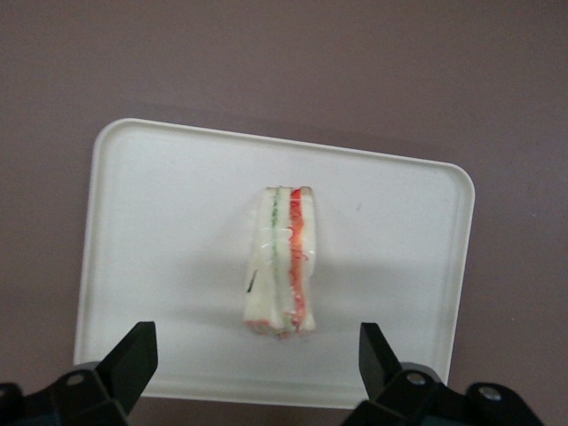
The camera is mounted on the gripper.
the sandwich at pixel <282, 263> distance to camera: 30.0 cm
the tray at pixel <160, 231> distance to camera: 33.3 cm
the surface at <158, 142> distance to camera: 32.8 cm
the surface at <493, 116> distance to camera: 35.9 cm
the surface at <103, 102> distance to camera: 32.4 cm
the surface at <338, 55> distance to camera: 34.1 cm
